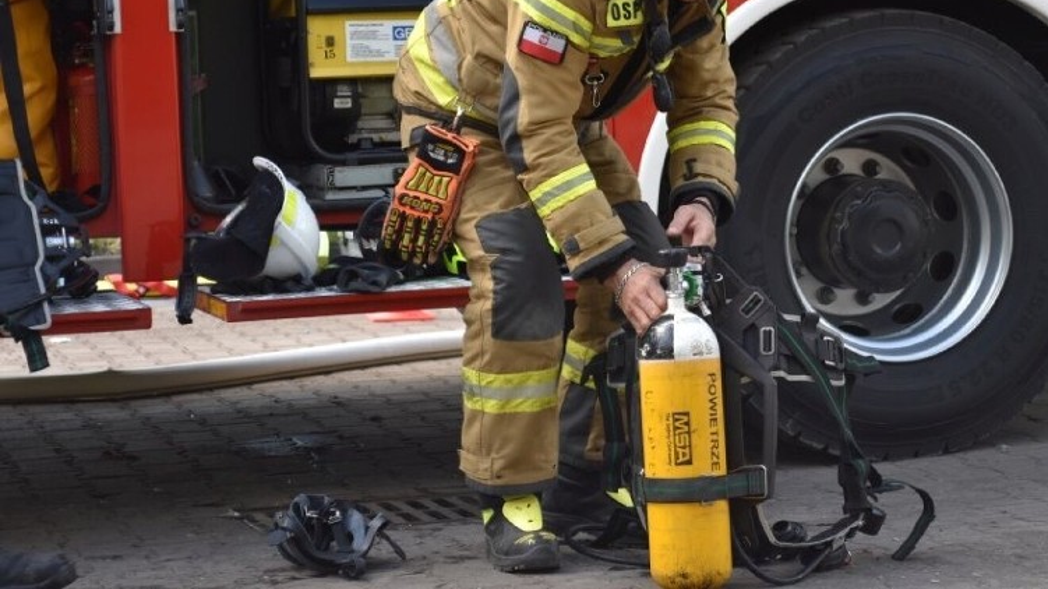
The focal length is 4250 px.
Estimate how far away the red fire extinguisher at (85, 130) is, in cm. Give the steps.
Endpoints: (80, 64), (87, 196)
True span ≈ 32.6 cm
Apparent span = √((87 − 80)² + (196 − 64)²) = 132 px
Distance = focal length × true span ÷ apparent span = 4250 × 32.6 ÷ 132 = 1049.6 cm
